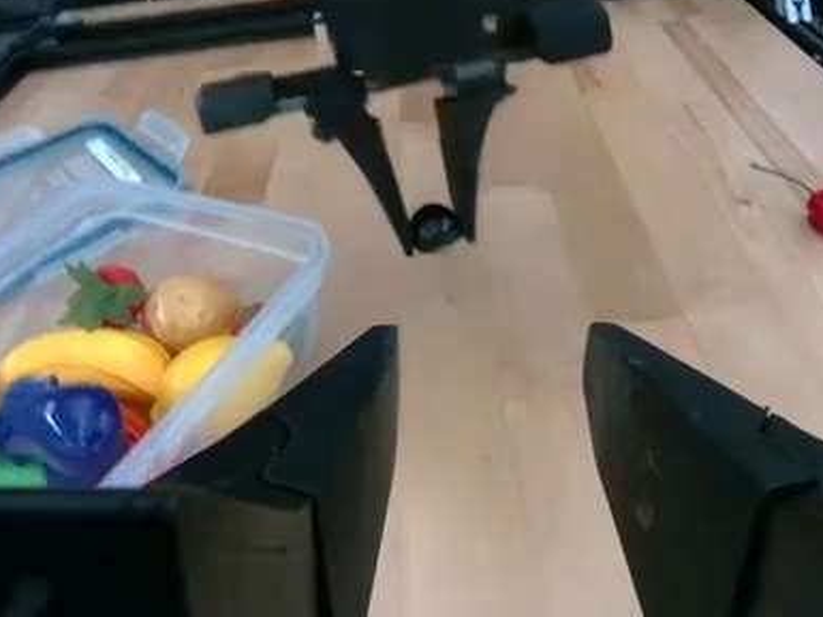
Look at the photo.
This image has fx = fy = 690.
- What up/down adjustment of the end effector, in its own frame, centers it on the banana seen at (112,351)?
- down: 9.9cm
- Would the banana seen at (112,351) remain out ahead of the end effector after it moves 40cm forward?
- no
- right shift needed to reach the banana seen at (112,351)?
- no
